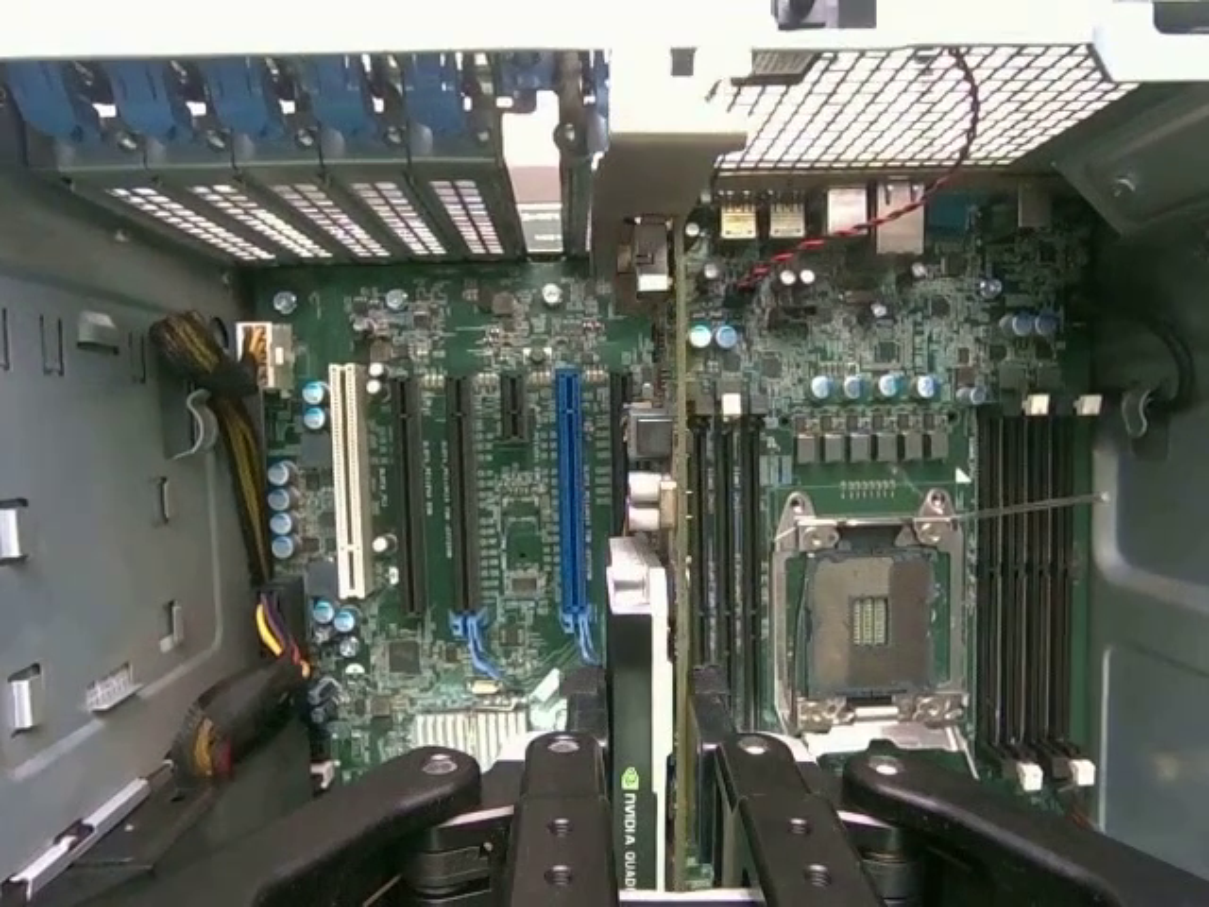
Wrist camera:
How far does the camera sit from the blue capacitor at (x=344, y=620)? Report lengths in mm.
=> approx. 279 millimeters
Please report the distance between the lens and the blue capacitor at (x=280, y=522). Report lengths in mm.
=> approx. 277 millimeters
